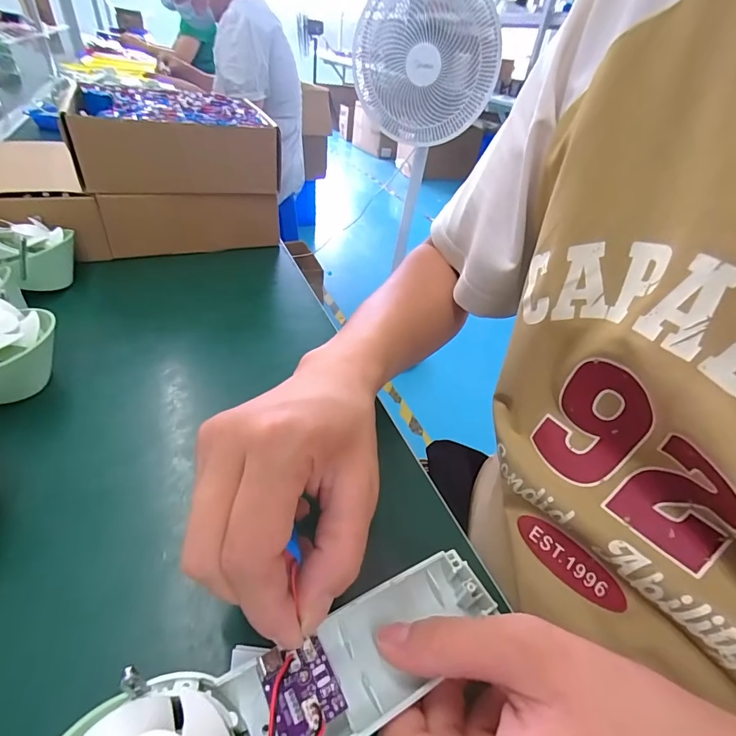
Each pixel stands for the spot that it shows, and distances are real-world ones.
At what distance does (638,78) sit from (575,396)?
0.16 metres

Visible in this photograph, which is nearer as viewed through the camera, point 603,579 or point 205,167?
point 603,579

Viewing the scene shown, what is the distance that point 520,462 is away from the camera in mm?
259

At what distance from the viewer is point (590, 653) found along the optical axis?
141mm

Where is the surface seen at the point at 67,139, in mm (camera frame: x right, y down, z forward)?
(-285, -217, 381)

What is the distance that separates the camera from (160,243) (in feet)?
1.54

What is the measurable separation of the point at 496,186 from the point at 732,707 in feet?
0.99

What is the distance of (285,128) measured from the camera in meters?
1.56

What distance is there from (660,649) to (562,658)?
10.7cm

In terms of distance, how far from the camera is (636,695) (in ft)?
0.42

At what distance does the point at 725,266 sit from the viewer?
16.9 cm

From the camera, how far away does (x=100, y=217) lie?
42.6 cm

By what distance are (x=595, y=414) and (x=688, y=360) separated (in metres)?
0.07

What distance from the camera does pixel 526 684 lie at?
0.14 meters

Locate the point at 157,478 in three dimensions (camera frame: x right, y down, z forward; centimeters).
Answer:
(-12.9, 6.8, 24.4)

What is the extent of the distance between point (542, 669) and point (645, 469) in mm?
141

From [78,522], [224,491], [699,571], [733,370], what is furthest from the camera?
[78,522]

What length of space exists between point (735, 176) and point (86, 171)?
0.50 m

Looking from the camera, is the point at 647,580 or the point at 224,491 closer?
the point at 224,491

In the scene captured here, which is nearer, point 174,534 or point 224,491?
point 224,491

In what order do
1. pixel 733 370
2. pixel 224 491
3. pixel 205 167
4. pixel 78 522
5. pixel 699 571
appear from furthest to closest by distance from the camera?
1. pixel 205 167
2. pixel 78 522
3. pixel 699 571
4. pixel 733 370
5. pixel 224 491

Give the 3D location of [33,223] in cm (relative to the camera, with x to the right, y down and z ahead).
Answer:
(-32.2, -14.0, 38.6)

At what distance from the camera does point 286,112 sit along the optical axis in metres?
1.51
